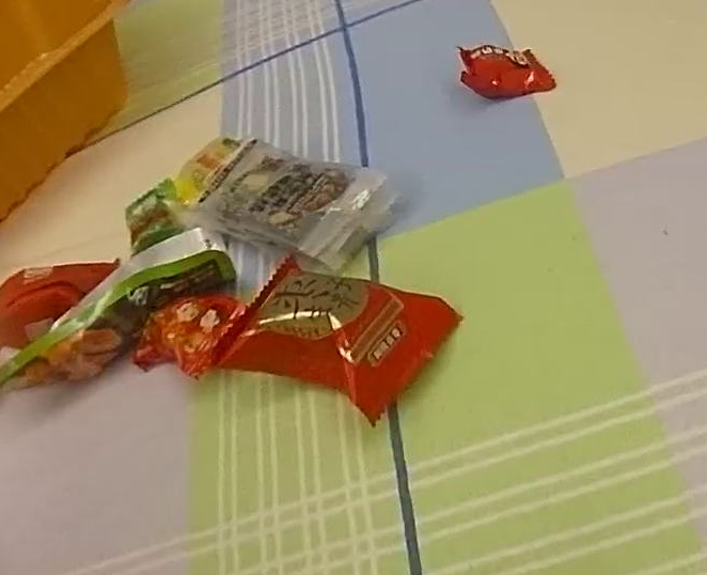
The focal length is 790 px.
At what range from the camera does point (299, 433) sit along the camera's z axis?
25.7cm

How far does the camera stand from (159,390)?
29.6cm

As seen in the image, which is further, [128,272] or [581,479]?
[128,272]

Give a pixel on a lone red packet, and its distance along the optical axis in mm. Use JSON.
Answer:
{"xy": [505, 70], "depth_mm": 327}

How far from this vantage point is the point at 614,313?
0.789 ft

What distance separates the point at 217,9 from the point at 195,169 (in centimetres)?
19.5

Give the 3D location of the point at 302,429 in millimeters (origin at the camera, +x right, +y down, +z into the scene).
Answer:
(-17, 45, 258)

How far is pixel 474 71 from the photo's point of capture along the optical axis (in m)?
0.326

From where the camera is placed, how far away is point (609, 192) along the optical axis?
27.5 cm

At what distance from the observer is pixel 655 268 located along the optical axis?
0.246 meters

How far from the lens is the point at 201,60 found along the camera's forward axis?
0.462m

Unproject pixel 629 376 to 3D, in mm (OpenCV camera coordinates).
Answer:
(81, 25, 224)

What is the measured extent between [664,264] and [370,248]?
0.109m

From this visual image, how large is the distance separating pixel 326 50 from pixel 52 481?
25.4 centimetres

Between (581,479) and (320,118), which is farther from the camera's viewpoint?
(320,118)

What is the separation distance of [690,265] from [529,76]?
0.124 m

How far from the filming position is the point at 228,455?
262 millimetres

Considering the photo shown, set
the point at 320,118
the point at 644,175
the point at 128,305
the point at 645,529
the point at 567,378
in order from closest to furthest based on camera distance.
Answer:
the point at 645,529
the point at 567,378
the point at 644,175
the point at 128,305
the point at 320,118
